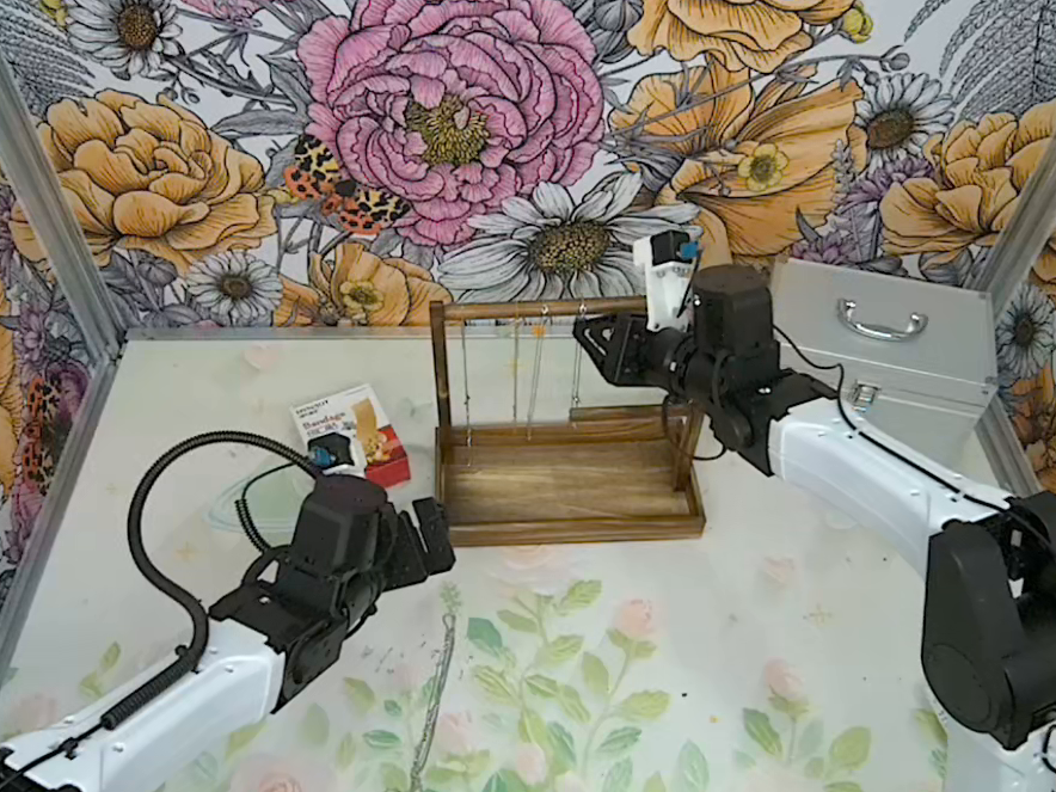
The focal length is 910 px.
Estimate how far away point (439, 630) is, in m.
0.961
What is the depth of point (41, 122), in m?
1.032
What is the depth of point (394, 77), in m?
0.991
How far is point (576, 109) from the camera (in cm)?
102.7
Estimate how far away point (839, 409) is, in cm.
68.4
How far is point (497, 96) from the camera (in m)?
1.009
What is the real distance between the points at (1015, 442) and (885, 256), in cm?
29.6
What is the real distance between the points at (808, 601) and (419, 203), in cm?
64.8
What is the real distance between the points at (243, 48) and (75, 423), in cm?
55.2
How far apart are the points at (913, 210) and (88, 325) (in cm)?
108.6
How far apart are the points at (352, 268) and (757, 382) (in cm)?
63.9
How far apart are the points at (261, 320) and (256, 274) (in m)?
0.084
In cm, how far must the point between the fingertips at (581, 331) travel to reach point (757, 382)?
24.0
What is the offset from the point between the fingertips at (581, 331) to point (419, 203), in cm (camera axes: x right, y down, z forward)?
-18.3, -17.5, 18.9
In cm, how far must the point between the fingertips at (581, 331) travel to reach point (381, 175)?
34.2
